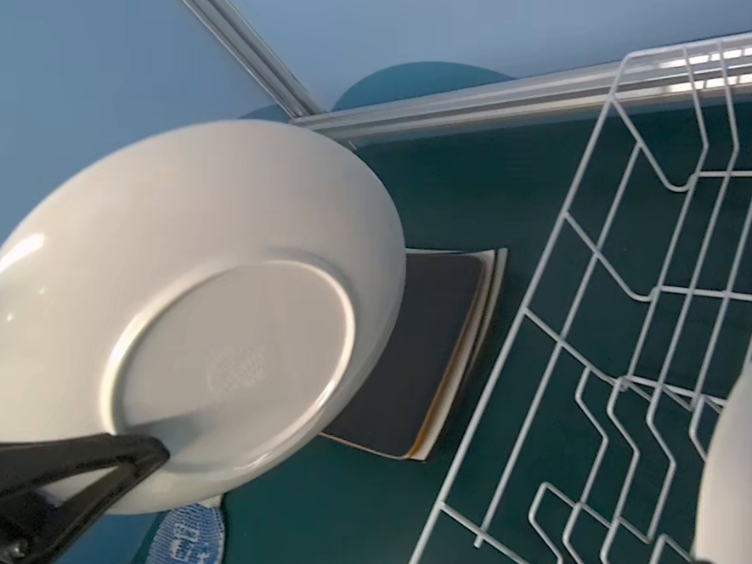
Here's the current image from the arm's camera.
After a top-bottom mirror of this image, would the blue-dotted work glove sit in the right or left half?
Left.
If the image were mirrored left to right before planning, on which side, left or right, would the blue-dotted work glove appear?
Right.
